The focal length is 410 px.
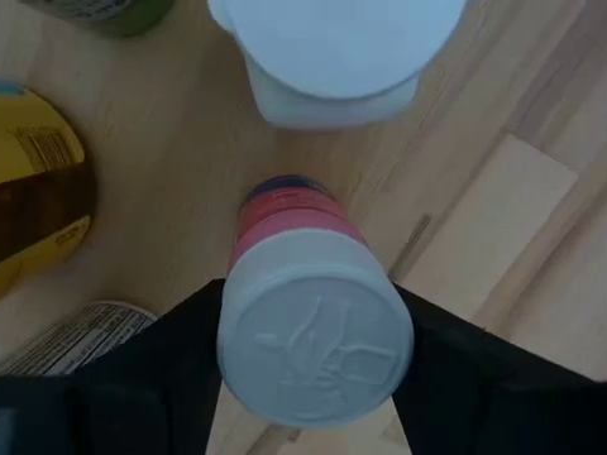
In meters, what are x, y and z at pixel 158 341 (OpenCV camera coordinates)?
(-0.025, 0.020, 0.068)

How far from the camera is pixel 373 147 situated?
195 mm

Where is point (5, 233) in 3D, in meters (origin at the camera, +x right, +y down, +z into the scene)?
(-0.077, 0.001, 0.099)

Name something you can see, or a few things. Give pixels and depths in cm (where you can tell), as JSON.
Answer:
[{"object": "white bottle", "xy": [333, 51], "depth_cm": 6.4}, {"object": "pink band", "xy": [297, 223]}]

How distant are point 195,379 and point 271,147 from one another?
0.380 feet

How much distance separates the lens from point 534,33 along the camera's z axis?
18.6 cm

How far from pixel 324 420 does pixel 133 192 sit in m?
0.124

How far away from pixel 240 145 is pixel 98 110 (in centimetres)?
5.9

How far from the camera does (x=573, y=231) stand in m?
0.213

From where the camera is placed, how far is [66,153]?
0.133 meters

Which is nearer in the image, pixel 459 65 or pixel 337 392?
pixel 337 392

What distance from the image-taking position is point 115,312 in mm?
158

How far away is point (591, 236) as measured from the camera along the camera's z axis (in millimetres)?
215

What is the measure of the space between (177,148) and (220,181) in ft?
0.071

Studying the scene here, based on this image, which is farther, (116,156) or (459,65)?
(459,65)

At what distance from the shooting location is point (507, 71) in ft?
0.624

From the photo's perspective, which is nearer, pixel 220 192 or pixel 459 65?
pixel 220 192

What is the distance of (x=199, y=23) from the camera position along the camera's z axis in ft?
0.493
